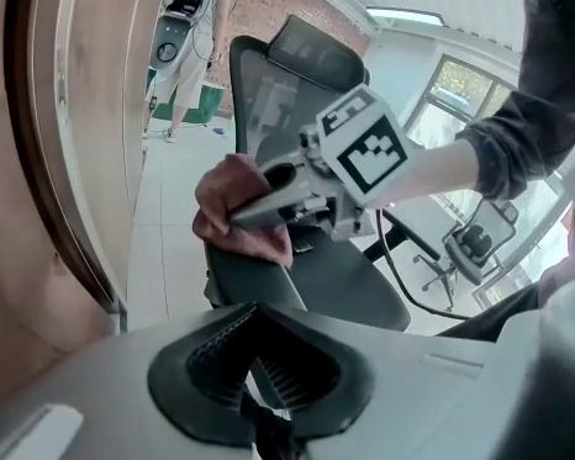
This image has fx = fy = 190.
**closer one? the spot at pixel (x=204, y=82) / the cloth at (x=232, y=204)**
the cloth at (x=232, y=204)

**closer one? the spot at pixel (x=109, y=283) / the armrest at (x=249, y=274)**
the armrest at (x=249, y=274)

**closer one? the spot at pixel (x=109, y=202) / the spot at pixel (x=115, y=231)**
the spot at pixel (x=109, y=202)

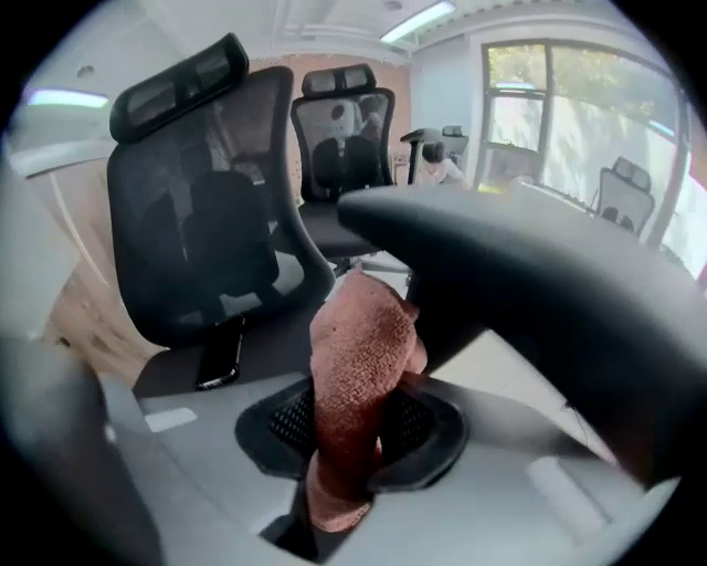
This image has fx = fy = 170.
**closer one? the rust-red terry cloth at (x=359, y=364) / the spot at pixel (x=323, y=237)**
the rust-red terry cloth at (x=359, y=364)

**closer one? the spot at pixel (x=301, y=278) / the spot at pixel (x=293, y=404)**
the spot at pixel (x=293, y=404)

**closer one? the spot at pixel (x=243, y=343) / the spot at pixel (x=426, y=391)**
the spot at pixel (x=426, y=391)

